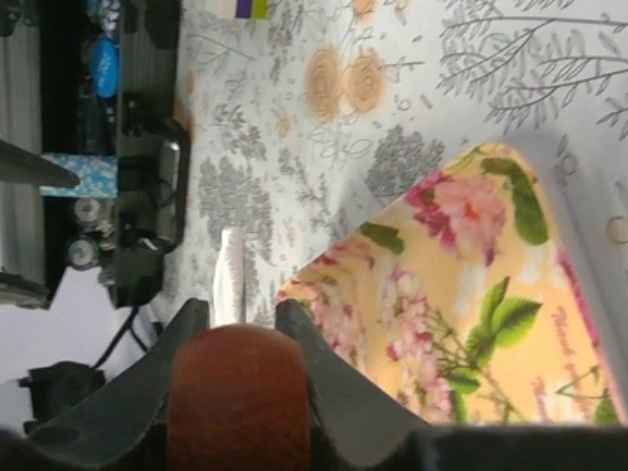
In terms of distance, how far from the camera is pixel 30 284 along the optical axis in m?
0.283

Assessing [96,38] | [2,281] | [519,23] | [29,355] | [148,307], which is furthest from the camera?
[29,355]

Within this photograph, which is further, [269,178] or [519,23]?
[269,178]

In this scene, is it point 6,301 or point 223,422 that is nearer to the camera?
point 223,422

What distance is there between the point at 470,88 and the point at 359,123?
7.8 cm

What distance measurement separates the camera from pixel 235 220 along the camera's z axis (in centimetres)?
47.3

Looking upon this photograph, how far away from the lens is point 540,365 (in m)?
0.223

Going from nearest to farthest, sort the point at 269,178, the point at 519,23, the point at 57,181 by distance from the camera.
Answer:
the point at 519,23 < the point at 57,181 < the point at 269,178

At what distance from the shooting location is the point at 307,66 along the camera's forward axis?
0.356 metres

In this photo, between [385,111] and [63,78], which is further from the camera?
[63,78]

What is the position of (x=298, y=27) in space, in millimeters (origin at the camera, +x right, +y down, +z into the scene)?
(-10, -116, 362)

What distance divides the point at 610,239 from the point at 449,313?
77 millimetres

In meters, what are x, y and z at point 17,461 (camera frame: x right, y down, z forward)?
(-0.020, 0.015, 0.042)

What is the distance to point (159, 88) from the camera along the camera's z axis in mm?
572

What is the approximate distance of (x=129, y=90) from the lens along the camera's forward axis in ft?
1.828

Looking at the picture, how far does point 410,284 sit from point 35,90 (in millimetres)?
407

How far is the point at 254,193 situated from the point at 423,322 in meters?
0.193

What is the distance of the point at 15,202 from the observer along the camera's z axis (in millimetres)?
584

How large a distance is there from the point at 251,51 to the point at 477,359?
0.856 feet

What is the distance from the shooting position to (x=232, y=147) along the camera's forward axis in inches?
18.47

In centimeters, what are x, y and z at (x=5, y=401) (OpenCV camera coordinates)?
(-27.4, 14.8, 54.9)

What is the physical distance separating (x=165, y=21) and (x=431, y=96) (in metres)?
0.356

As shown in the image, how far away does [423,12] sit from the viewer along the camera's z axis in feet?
0.874
